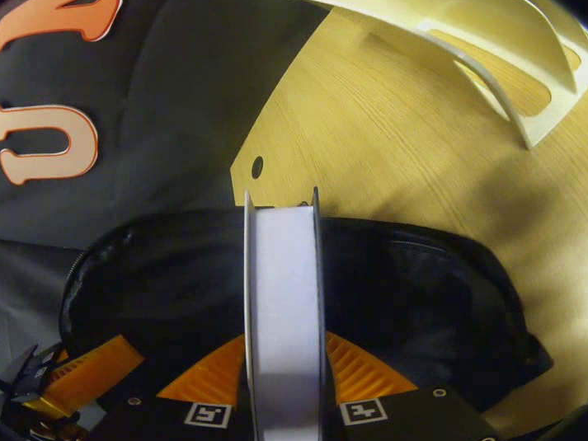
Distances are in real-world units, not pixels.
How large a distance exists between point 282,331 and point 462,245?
0.172 meters

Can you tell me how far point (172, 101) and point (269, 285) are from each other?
52.8cm

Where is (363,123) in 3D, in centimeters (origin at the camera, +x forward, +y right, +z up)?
(32.0, 9.3, 14.5)

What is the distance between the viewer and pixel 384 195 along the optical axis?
0.936ft

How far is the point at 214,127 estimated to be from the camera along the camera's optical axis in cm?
58.4

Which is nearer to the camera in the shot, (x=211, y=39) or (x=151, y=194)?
(x=211, y=39)

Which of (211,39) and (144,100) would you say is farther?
(144,100)

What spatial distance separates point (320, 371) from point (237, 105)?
0.605 m

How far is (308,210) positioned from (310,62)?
18.26 inches

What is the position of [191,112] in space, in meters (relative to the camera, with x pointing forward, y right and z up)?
(0.513, -0.223, 0.276)

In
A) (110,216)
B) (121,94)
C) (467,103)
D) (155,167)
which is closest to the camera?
(467,103)

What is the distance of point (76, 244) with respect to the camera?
0.757 m

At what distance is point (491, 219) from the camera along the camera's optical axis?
17.7 centimetres

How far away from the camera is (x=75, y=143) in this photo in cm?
42.4

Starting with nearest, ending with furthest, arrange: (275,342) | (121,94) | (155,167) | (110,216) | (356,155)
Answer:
(275,342) < (356,155) < (121,94) < (155,167) < (110,216)

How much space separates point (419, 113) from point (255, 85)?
1.341 ft

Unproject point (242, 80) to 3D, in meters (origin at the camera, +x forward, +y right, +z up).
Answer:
(0.488, -0.104, 0.344)

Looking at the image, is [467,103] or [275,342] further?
[467,103]

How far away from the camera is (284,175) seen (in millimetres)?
481

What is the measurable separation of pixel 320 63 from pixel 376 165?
28.3 cm

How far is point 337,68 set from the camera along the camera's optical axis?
0.367m

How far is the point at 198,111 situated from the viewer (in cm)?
51.9

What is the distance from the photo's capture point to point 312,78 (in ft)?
1.399
